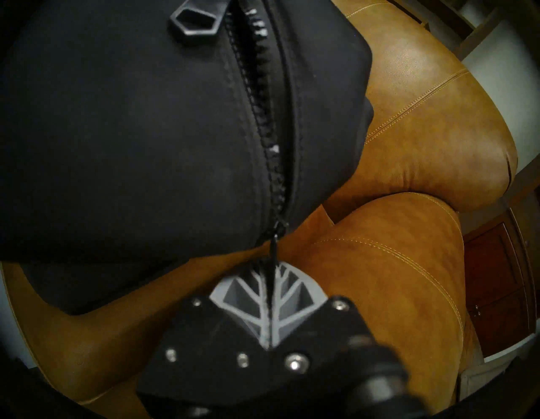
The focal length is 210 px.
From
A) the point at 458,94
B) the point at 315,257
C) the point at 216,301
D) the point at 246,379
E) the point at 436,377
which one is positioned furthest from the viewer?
the point at 458,94

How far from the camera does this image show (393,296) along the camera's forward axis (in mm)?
168

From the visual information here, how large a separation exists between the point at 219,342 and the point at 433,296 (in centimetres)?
22.9

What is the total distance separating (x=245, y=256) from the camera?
26.5 cm

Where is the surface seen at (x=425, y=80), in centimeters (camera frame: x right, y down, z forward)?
(34.0, -26.7, 36.9)

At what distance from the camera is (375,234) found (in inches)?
10.23

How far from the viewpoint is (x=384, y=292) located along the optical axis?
0.172 m

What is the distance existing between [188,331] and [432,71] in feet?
1.943

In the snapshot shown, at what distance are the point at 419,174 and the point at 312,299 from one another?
469 millimetres

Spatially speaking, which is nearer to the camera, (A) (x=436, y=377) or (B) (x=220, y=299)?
(B) (x=220, y=299)

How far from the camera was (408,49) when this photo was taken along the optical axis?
0.381m

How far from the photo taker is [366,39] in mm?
411

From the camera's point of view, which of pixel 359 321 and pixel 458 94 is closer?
pixel 359 321

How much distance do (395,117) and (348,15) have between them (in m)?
0.303

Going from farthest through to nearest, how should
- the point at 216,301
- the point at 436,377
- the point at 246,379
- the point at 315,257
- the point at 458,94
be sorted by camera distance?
the point at 458,94 → the point at 315,257 → the point at 436,377 → the point at 216,301 → the point at 246,379

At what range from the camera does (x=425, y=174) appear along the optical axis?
407 mm

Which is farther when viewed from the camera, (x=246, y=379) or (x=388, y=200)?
(x=388, y=200)

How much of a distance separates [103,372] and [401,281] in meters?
0.301

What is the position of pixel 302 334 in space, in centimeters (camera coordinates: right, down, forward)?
(1.1, 4.2, 6.2)

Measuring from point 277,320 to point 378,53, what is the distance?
1.846 ft

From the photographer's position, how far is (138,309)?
7.09 inches

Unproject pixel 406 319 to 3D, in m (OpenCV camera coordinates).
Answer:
(0.117, 0.095, 0.151)

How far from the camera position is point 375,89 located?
40.7 cm
